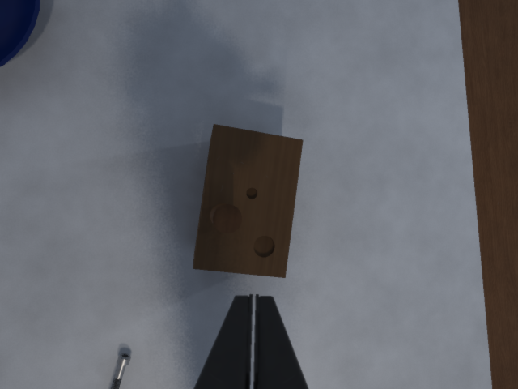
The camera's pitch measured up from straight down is 11°.
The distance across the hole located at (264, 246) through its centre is 1.4 cm.
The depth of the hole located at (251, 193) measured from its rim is 0.4 cm.
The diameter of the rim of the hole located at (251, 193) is 0.8 cm.
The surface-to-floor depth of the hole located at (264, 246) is 0.4 cm.
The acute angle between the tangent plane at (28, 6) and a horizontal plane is 44°.
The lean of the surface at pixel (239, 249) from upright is 90°.
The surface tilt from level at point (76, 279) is 0°.
